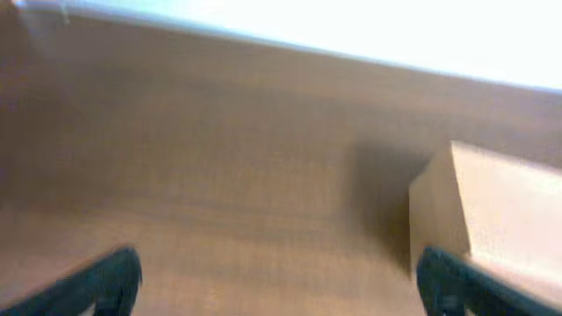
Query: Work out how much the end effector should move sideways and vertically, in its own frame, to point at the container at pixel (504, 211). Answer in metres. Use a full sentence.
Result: In the tool frame, pointing the fingers straight at the container at pixel (504, 211) calls for a shift of 0.222 m right and 0.098 m down.
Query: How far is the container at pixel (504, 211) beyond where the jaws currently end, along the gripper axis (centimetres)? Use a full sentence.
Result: The forward distance from the fingertips along the gripper's axis to the container at pixel (504, 211) is 15.9 cm.
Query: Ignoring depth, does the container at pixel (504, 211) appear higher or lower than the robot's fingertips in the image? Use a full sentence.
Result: The container at pixel (504, 211) is higher in the image.
